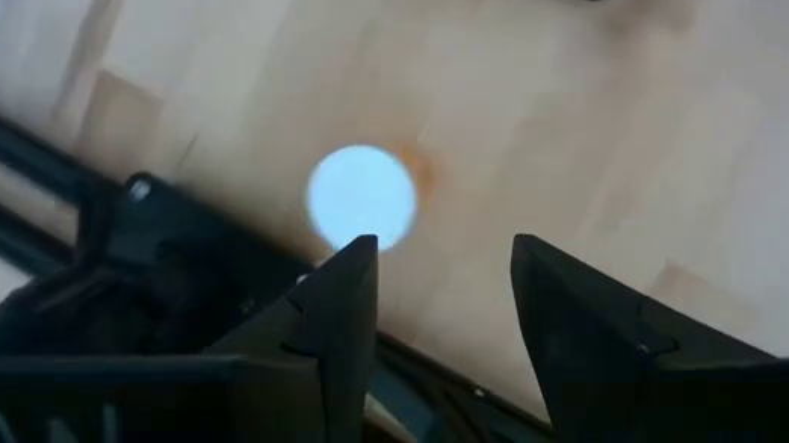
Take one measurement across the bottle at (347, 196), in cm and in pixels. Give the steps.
Physical size ≈ 4.7 cm
Edges: (306, 195), (419, 199)
Apparent size = sqrt((419 - 306)^2 + (199 - 195)^2) = 113 px
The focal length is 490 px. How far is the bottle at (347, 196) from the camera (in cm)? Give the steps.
Depth = focal length * physical size / apparent size = 490 * 4.7 / 113 = 20.4 cm
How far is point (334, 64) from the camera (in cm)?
26.1
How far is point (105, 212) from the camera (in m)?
0.274
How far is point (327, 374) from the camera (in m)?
0.064
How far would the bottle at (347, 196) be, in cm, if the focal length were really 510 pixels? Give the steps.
Depth = focal length * physical size / apparent size = 510 * 4.7 / 113 = 21.2 cm
